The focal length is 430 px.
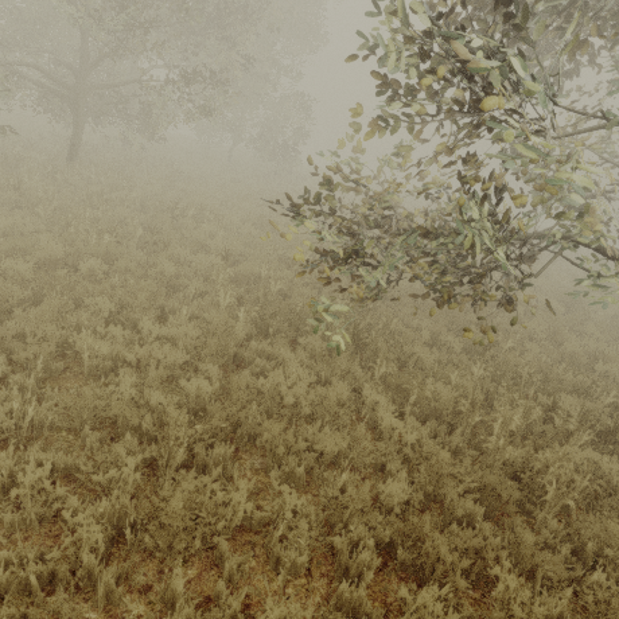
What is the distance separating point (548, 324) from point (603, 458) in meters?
6.44

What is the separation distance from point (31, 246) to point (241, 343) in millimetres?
4855

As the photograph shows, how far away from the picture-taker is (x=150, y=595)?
371cm

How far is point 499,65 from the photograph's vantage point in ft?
8.28

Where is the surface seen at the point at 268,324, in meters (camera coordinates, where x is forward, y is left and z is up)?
(8.00, 0.76, -0.24)

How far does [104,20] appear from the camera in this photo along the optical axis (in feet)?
34.1

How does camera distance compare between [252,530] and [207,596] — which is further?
[252,530]

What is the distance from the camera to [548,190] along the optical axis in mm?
3112

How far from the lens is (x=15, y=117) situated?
21.4 meters

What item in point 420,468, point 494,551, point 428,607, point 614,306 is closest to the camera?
point 428,607

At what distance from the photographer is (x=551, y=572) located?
15.0 ft

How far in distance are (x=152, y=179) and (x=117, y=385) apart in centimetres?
1186

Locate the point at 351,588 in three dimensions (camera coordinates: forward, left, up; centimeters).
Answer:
(388, -35, -231)

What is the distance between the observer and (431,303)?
11.2 meters

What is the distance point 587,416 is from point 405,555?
4.62 m

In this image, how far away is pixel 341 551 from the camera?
164 inches

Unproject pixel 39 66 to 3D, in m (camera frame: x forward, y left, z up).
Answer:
(12.63, 8.43, 7.61)

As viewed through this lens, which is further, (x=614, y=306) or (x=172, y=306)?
(x=614, y=306)

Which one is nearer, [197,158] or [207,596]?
[207,596]

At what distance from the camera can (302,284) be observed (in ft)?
31.2

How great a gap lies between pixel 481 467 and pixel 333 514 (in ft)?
7.05

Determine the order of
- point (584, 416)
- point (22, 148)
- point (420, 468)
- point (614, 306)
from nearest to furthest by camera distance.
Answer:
point (420, 468) → point (584, 416) → point (22, 148) → point (614, 306)

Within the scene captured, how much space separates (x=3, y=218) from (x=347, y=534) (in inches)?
339
